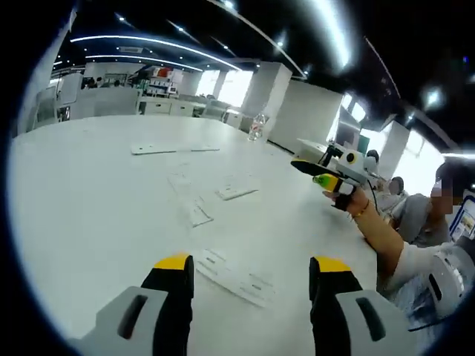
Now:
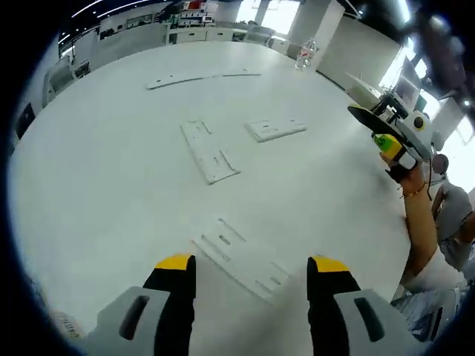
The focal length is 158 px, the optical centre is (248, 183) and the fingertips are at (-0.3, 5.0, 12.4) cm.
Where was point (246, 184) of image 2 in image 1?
[221, 227]
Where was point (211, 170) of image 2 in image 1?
[192, 216]
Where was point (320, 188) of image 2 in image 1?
[281, 229]
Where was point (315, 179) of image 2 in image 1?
[275, 223]
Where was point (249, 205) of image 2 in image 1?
[226, 240]
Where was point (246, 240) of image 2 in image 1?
[230, 262]
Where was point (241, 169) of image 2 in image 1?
[214, 218]
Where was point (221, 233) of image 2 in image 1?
[207, 256]
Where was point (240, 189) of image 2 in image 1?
[217, 230]
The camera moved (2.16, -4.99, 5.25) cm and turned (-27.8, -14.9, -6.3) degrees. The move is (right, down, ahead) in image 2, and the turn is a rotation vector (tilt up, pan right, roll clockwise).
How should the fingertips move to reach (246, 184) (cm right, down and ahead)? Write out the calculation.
Same point in image 1: (221, 227)
Lens distortion: small
Corrected for the turn = (221, 227) rotated by (27.8, 14.9, 6.3) degrees = (263, 148)
Disparity in y = 148 - 184 = -36 px
Pixels from centre = 148 - 183 = -35 px
Depth = (focal length * move down - pixels from centre * move ahead) / disparity = (158 * (-4.99) - (-35) * 5.25) / (-36) = (-788.42 - (-183.75)) / (-36) = -604.67 / (-36) = 16.8 cm
Right of the camera = (x - centre x) * depth / focal length = (246 - 248) * 16.8 / 158 = -0.2 cm
Down from the camera = (y - centre y) * depth / focal length = (184 - 183) * 16.8 / 158 = 0.1 cm
Offset = (right, down, depth) - fingertips = (-0.2, 0.1, 16.8) - (-0.3, 5.0, 12.4) = (0.1, -4.9, 4.4) cm
If I closed now, would that point be between the fingertips? no
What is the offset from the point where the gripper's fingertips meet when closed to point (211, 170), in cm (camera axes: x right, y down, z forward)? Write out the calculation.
Same point in image 1: (192, 216)
Lens distortion: too large to triangulate
Depth by eye: about 17.4 cm
Right of the camera: about -4.3 cm
Down from the camera: about -1.5 cm
Offset = (right, down, depth) - fingertips = (-4.3, -1.5, 17.4) - (-0.3, 5.0, 12.4) = (-4.0, -6.5, 5.0) cm
If I closed now, would that point be between the fingertips? no
